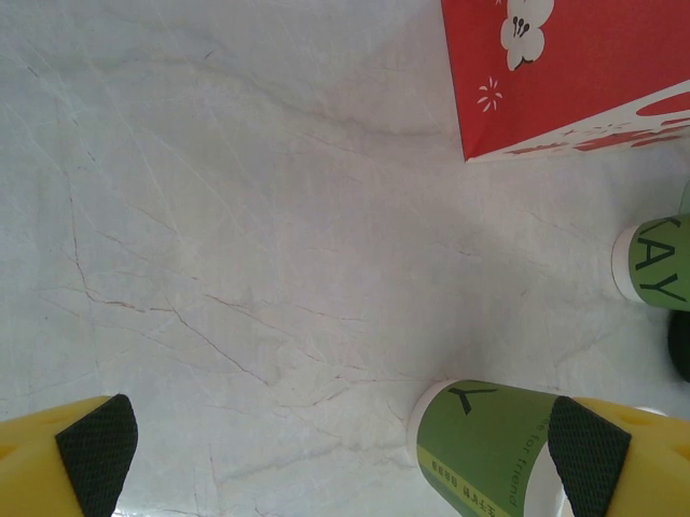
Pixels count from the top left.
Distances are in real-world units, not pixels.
Question: I want to know how far the point at (415, 276) is from the point at (235, 435). Spell it out.
Answer: thirteen centimetres

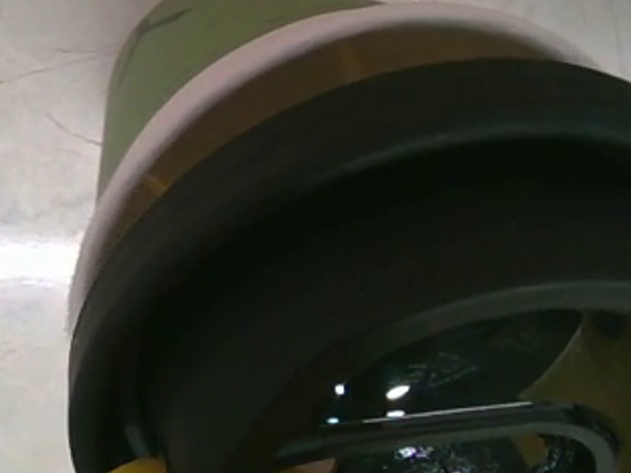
Question: I want to know how far the point at (571, 150) is from the point at (593, 237). Spell it out.
Answer: one centimetre

